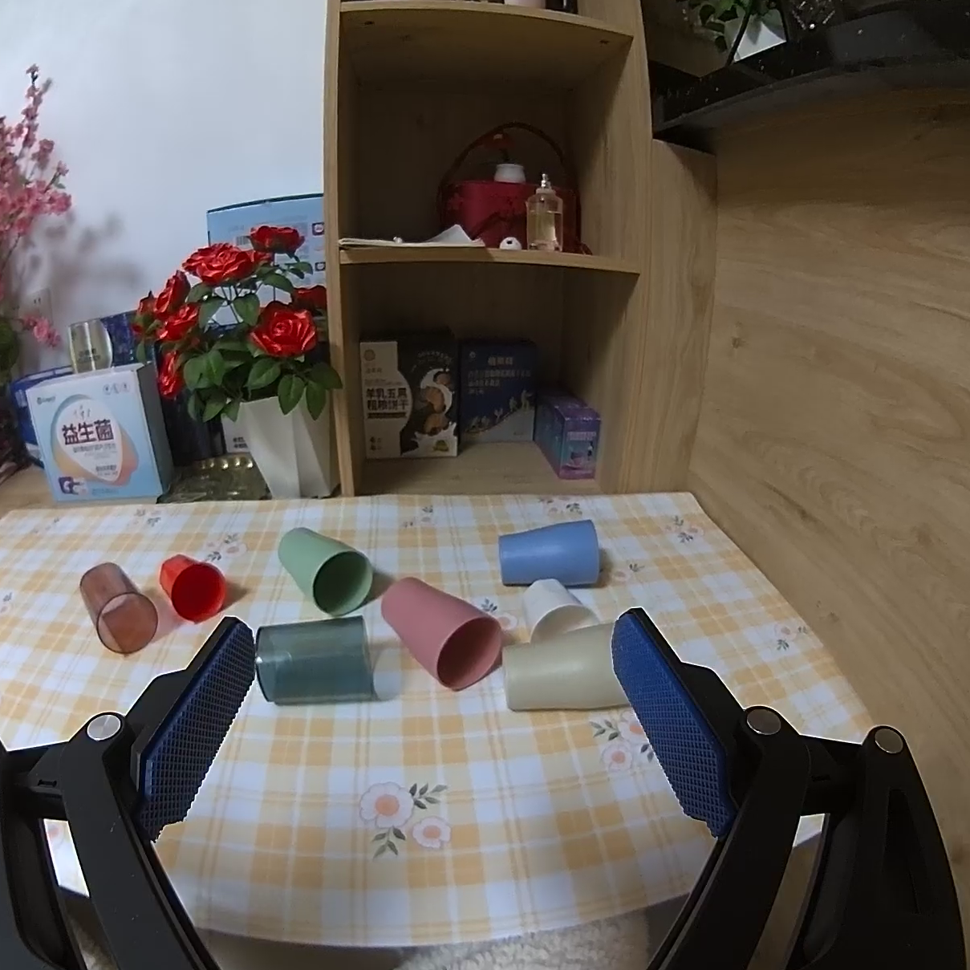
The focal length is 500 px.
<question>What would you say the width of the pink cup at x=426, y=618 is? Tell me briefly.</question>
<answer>Measured across, the pink cup at x=426, y=618 comes to 6.2 cm.</answer>
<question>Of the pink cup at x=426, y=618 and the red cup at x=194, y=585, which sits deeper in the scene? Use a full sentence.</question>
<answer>Between the red cup at x=194, y=585 and the pink cup at x=426, y=618, the one that lies farther from the camera is the red cup.</answer>
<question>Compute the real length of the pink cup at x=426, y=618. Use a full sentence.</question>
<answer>Measured along its longest side, the pink cup at x=426, y=618 is about 12.0 cm.</answer>
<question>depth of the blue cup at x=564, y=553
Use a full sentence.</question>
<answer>The blue cup at x=564, y=553 has a depth from the camera of 50.8 cm.</answer>
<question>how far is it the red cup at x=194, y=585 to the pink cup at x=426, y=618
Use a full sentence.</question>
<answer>The estimated distance from the pink cup at x=426, y=618 to the red cup at x=194, y=585 is 25.7 cm.</answer>
